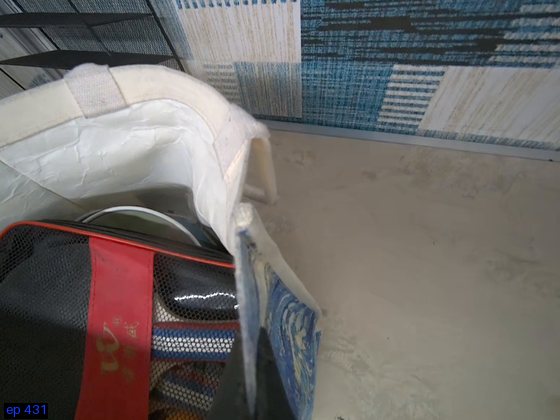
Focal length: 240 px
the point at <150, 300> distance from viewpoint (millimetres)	199
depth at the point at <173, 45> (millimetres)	450
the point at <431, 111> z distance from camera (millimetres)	445
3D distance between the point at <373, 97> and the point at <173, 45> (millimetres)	387
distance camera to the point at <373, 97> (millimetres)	447
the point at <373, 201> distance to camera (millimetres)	418
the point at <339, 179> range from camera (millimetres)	442
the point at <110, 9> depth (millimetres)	409
